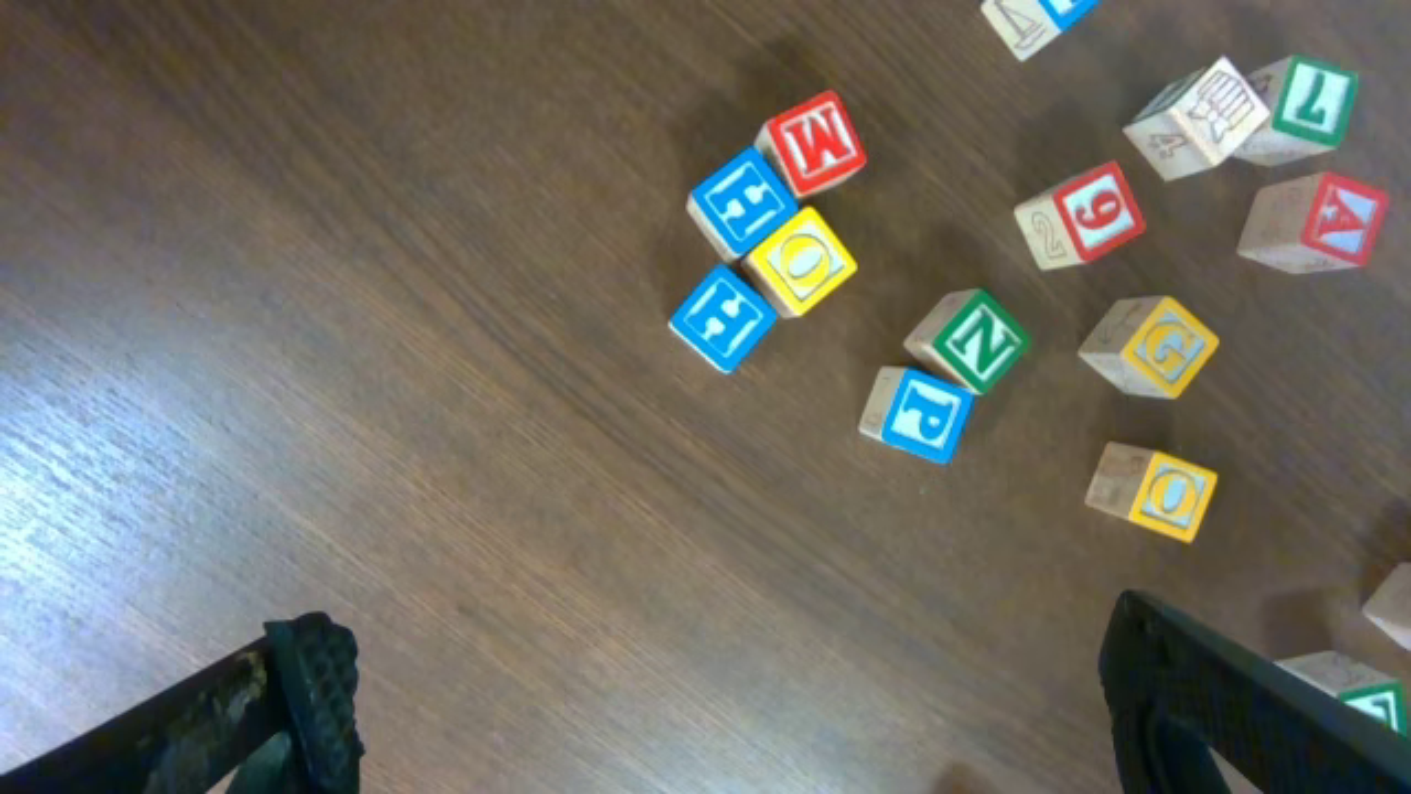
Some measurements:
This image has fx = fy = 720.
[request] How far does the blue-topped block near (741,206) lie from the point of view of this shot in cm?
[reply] 26.9
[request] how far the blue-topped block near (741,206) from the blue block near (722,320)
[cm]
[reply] 4.4
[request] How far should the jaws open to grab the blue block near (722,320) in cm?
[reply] 3.0
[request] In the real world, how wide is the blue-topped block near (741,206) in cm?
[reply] 3.5
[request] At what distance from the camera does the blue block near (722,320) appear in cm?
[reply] 27.1
